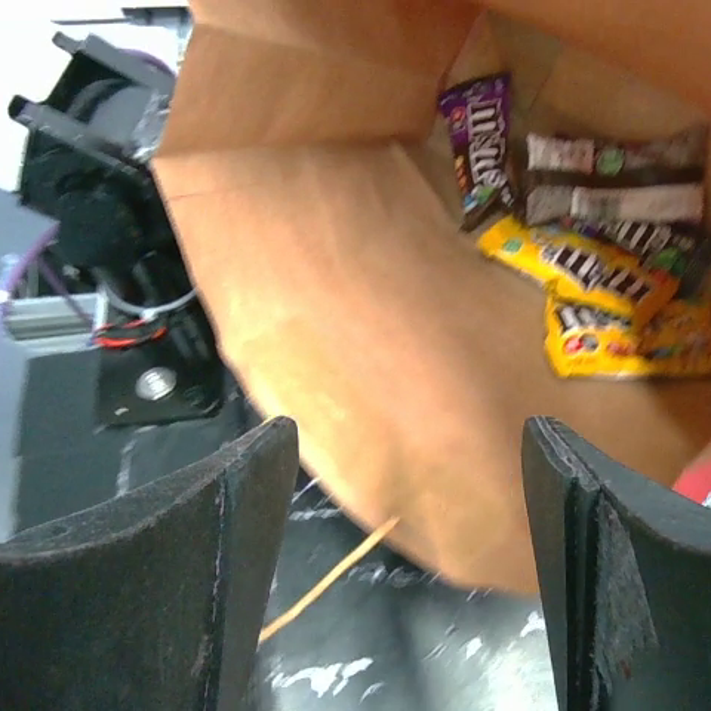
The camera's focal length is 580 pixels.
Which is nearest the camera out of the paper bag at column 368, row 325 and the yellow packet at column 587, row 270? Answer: the paper bag
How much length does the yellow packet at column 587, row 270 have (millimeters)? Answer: around 126 millimeters
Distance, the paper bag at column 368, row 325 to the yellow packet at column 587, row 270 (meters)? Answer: around 0.153 meters
